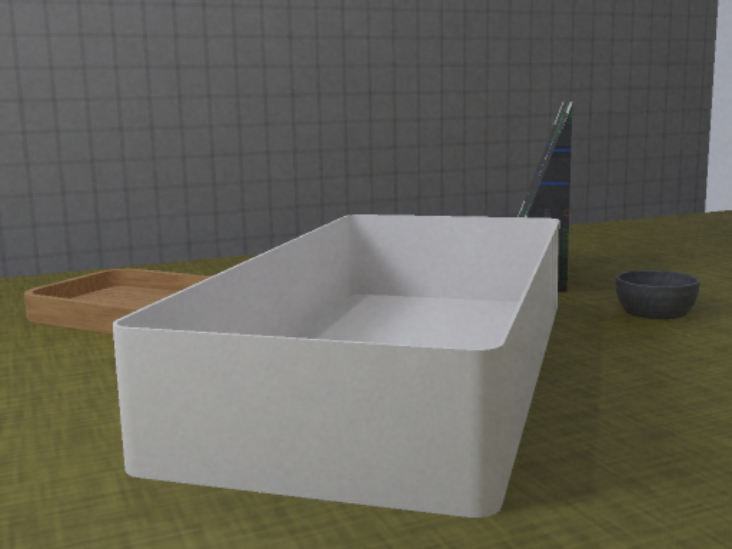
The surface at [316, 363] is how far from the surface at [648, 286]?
32 cm.
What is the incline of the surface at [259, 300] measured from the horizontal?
90°.
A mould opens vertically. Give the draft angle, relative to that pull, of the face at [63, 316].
0°.
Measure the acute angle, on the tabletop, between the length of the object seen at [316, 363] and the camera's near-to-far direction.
17°.
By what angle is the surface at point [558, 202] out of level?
90°.
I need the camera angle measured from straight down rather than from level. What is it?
78°.
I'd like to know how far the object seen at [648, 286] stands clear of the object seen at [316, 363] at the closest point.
4 cm.
